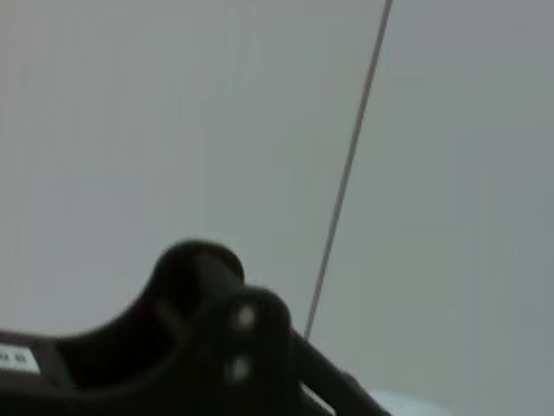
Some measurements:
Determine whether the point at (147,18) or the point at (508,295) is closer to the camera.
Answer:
the point at (508,295)
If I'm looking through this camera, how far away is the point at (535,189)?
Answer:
approx. 538 mm
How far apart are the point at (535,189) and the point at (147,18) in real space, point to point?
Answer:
approx. 271 mm
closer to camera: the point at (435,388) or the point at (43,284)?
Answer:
the point at (435,388)
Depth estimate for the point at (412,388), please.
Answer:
approx. 578 mm
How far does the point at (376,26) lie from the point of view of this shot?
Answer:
approx. 598 mm
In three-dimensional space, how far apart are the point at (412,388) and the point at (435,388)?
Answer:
approx. 13 mm
